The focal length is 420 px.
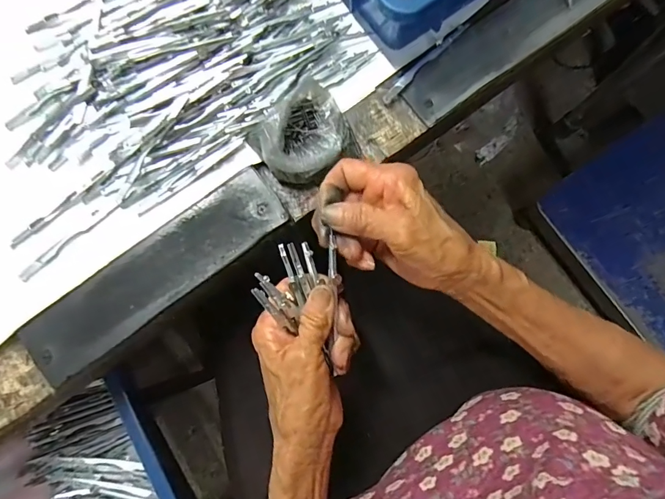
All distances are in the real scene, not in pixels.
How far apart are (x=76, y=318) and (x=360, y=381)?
0.28 meters

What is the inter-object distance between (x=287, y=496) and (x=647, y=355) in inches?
10.60

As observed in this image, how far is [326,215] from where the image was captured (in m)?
0.28

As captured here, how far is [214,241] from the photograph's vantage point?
1.074 ft

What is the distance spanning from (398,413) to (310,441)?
0.688ft

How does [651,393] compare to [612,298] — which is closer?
[651,393]

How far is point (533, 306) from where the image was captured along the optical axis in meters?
0.28

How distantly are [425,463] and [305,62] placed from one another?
0.33 meters

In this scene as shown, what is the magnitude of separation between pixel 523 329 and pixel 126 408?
0.37 meters

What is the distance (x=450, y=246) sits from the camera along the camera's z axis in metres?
0.26

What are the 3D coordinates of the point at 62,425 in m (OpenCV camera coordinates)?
(-0.287, 0.188, 0.446)

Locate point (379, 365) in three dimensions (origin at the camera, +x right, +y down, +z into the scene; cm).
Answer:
(5.1, 12.8, 45.9)

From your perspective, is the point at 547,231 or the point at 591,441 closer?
the point at 591,441

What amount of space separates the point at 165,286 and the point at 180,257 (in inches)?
0.95

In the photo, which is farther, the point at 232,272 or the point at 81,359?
the point at 232,272

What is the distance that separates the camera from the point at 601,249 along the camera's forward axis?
3.207ft

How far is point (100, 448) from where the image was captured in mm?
441

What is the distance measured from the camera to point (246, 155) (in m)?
0.35

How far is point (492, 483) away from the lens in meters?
0.25

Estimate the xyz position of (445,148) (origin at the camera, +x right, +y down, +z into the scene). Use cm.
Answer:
(29.2, -25.9, 107.9)

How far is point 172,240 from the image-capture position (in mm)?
327

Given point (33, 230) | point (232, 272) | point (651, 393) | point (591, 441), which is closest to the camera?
point (591, 441)

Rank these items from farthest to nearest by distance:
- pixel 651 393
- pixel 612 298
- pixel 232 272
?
pixel 612 298, pixel 232 272, pixel 651 393
